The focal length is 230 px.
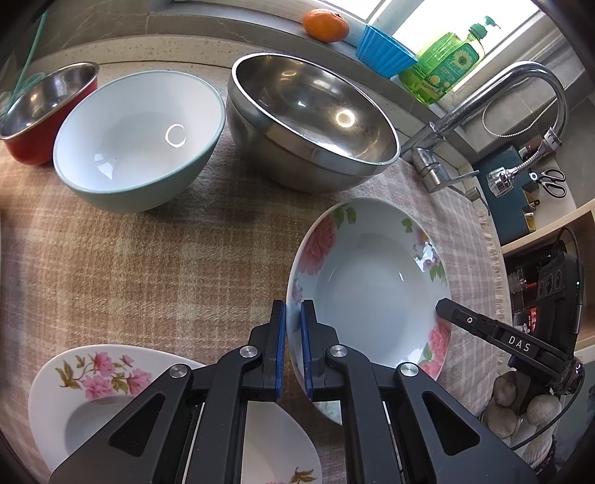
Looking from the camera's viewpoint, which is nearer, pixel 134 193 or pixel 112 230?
pixel 134 193

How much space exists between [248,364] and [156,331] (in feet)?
0.27

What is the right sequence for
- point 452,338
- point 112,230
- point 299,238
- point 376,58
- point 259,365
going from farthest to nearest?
point 376,58 → point 452,338 → point 299,238 → point 112,230 → point 259,365

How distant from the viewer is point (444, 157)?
0.47m

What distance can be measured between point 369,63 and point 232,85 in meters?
0.32

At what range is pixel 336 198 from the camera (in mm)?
206

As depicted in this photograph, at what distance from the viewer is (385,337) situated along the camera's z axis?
0.17 metres

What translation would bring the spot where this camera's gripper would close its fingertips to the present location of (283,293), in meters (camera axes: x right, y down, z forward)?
(-0.007, -0.003, 0.025)

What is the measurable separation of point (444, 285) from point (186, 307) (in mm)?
224

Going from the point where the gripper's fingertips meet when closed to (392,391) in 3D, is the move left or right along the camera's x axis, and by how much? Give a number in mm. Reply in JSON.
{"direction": "right", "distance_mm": 34}

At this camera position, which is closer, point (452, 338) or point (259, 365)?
point (259, 365)

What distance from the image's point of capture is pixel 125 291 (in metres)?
0.11

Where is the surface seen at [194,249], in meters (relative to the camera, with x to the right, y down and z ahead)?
(-0.065, 0.001, 0.140)

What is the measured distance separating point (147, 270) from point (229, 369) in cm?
9.5

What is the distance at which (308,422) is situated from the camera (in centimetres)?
13.1

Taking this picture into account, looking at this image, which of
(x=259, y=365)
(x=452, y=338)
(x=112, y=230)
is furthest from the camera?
(x=452, y=338)

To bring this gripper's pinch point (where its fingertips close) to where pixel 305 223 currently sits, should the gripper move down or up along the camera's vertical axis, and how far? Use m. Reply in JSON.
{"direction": "up", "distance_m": 0.053}

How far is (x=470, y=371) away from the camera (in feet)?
0.77

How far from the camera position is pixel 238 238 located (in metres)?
0.15

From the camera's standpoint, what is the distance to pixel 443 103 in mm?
432

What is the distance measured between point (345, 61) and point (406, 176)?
218mm

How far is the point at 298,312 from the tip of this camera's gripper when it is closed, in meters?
0.008

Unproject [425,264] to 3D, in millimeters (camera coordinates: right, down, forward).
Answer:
(127, 17, 195)

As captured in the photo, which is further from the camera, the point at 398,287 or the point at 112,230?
the point at 398,287

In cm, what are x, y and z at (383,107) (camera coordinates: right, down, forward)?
(17.2, -26.9, 35.7)

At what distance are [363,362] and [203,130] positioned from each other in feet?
0.47

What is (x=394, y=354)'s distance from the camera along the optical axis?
16.7cm
